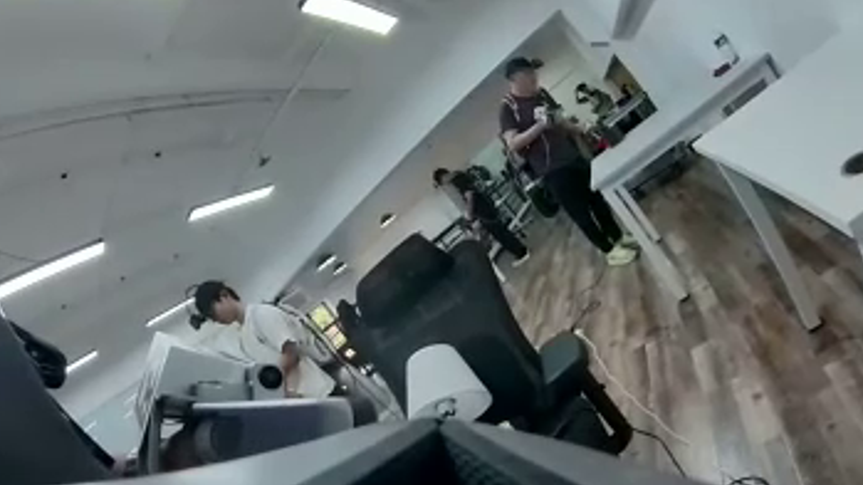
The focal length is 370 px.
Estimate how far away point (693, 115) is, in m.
1.416
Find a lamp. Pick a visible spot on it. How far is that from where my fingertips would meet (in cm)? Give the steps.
Where the fingertips would meet: at (417, 414), depth: about 10.7 cm
Lamp: at (443, 389), depth: about 82.4 cm
Forward = object depth - fingertip depth = 82.4 - 10.7 = 71.7 cm
Right of the fingertips: about 1.3 cm
Down from the fingertips: about 29.6 cm
Total distance = sqrt(forward^2 + right^2 + down^2) = sqrt(71.7^2 + 1.3^2 + 29.6^2) = 77.6 cm
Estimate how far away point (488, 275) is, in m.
1.074
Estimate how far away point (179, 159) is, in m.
3.707
